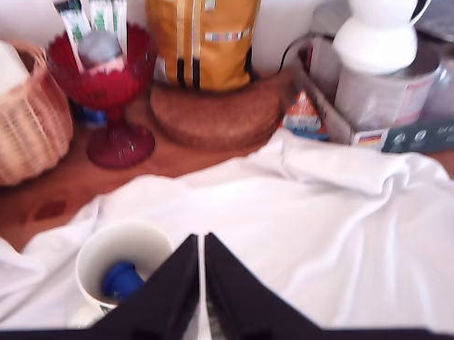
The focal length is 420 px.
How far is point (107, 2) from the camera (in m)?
0.509
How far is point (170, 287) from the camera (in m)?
0.095
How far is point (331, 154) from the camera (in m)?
0.507
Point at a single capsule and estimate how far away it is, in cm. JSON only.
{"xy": [122, 280], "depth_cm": 36.9}
